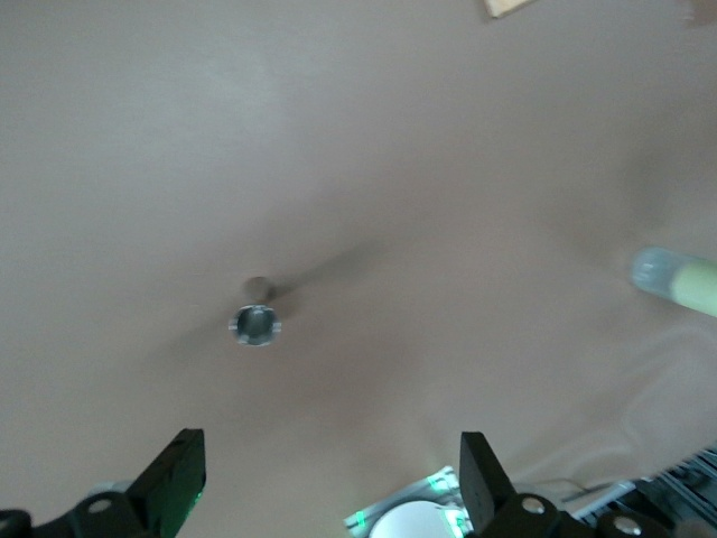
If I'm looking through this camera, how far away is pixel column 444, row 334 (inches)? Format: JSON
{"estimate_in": 25.6}
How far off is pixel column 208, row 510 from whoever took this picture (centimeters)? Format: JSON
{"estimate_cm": 64.4}
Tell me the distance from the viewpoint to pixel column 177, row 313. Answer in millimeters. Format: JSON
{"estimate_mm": 555}
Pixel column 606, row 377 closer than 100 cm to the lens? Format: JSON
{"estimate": true}
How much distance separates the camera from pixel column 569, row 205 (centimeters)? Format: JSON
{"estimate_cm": 63.5}
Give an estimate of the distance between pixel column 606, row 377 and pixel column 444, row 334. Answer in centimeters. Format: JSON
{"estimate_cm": 32.6}
